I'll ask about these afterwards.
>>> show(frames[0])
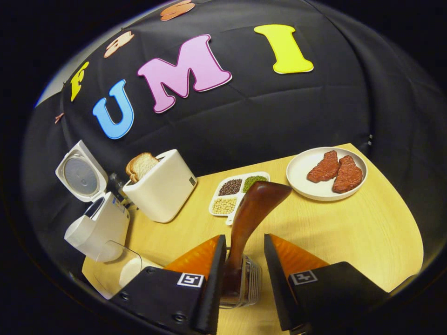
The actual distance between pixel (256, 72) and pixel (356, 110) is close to 432 mm.
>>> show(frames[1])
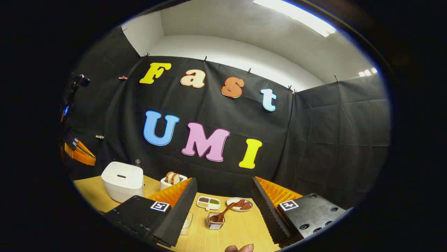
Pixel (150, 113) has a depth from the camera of 837 mm.
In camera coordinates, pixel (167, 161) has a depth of 841 mm.
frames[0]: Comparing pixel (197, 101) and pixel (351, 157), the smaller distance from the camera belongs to pixel (351, 157).
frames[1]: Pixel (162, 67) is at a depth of 875 mm.
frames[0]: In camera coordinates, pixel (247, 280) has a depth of 114 mm.
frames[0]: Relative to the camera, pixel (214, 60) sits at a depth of 405 mm.
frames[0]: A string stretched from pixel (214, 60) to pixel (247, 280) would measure 646 mm.
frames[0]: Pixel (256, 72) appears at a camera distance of 408 mm.
